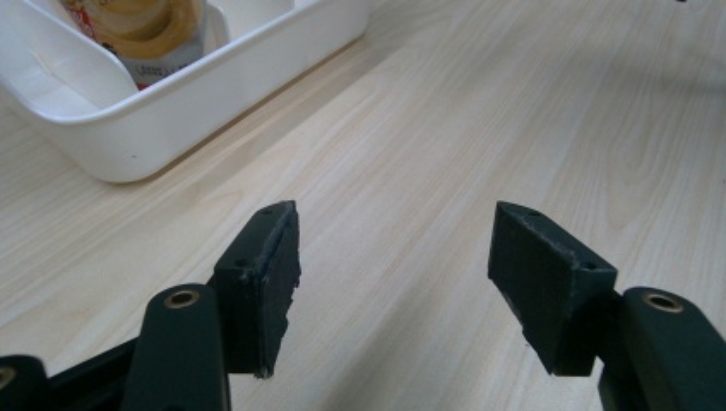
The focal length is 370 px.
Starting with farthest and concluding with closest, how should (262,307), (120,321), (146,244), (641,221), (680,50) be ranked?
(680,50)
(641,221)
(146,244)
(120,321)
(262,307)

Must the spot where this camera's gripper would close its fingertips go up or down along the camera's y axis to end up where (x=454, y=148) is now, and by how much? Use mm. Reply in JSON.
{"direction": "up", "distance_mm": 41}

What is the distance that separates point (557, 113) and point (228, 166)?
8.19 inches

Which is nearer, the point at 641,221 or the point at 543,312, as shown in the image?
the point at 543,312

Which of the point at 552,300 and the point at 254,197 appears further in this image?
the point at 254,197

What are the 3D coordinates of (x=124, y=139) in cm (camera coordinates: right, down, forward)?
(-10.6, -2.9, 16.4)

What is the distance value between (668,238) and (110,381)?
23.5 centimetres

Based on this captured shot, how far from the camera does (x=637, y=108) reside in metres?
0.250

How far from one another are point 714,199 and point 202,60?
279 mm

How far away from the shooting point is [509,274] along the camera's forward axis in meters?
0.093

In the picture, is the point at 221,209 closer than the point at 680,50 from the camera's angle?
Yes

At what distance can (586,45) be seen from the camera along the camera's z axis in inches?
11.63

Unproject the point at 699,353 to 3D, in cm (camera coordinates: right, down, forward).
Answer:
(4.9, 2.2, 5.4)

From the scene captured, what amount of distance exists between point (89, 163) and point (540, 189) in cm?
22.8

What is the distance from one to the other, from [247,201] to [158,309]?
130mm

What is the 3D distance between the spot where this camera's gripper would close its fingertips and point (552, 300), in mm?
49

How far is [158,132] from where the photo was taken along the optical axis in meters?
0.174

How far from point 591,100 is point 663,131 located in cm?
4.7

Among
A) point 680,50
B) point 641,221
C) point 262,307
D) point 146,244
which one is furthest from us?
point 680,50

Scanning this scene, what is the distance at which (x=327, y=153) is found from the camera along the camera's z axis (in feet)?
0.697

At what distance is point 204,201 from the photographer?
0.188 meters

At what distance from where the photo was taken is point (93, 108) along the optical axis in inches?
8.64

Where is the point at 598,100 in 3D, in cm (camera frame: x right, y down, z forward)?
(16.1, -7.3, 25.3)

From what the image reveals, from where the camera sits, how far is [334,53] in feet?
0.890

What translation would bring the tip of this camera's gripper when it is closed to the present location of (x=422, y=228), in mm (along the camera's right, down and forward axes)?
(20, 4, 71)

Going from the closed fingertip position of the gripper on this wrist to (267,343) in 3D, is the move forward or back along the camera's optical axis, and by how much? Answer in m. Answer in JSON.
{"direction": "back", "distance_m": 0.042}

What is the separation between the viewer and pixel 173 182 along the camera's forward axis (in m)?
0.195
